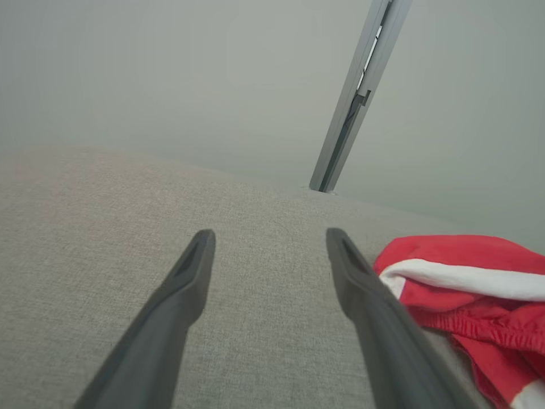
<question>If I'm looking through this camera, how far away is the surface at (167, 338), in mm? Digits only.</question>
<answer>68</answer>
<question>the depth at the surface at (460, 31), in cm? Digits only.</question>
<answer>56.0</answer>
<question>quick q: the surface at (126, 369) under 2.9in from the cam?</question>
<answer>Yes</answer>
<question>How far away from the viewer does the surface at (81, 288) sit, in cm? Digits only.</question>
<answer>20.1</answer>
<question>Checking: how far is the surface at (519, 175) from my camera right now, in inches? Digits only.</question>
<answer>28.0</answer>
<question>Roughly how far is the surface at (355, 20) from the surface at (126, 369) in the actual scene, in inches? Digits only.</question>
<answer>26.3</answer>
